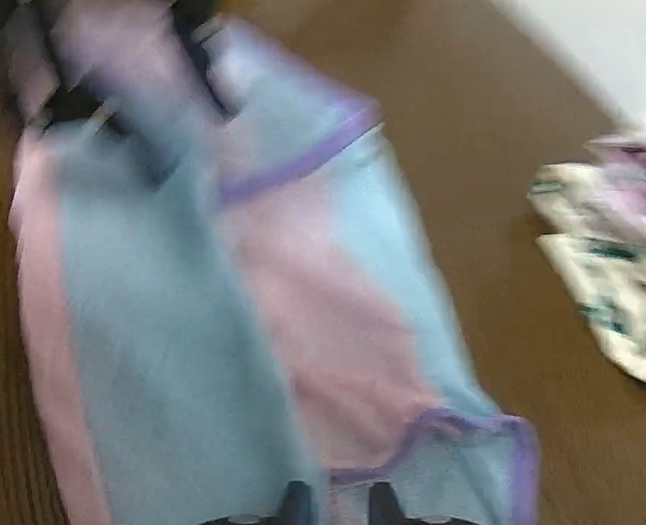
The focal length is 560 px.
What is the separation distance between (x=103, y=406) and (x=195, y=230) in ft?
0.292

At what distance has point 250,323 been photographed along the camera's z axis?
8.39 inches

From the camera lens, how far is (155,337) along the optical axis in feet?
0.657

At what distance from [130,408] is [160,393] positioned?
0.040 feet

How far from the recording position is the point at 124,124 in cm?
21.5

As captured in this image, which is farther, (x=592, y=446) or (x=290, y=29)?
(x=290, y=29)

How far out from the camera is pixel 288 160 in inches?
11.24

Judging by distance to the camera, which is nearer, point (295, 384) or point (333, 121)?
point (295, 384)

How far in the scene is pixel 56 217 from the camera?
0.224 meters

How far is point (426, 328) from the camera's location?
23.0cm

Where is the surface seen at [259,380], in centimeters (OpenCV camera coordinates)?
(-2.3, 4.2, 19.7)

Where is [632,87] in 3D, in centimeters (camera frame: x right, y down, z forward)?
(31.6, -19.7, 50.2)

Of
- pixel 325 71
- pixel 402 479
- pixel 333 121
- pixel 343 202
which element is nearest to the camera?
pixel 402 479

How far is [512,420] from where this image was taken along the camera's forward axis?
0.674 feet

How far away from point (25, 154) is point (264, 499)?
19.8cm

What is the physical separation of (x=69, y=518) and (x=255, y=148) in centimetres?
19.9

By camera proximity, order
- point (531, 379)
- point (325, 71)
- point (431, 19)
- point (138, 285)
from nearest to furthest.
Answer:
point (138, 285) < point (531, 379) < point (325, 71) < point (431, 19)

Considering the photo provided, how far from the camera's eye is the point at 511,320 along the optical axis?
265 millimetres

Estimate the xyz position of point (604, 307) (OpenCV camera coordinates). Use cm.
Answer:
(15.8, 2.0, 28.6)

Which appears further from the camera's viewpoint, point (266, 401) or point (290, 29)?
point (290, 29)

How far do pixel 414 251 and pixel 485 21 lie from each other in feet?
1.305

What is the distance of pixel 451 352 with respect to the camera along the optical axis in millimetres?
228

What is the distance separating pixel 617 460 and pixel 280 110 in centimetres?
25.8
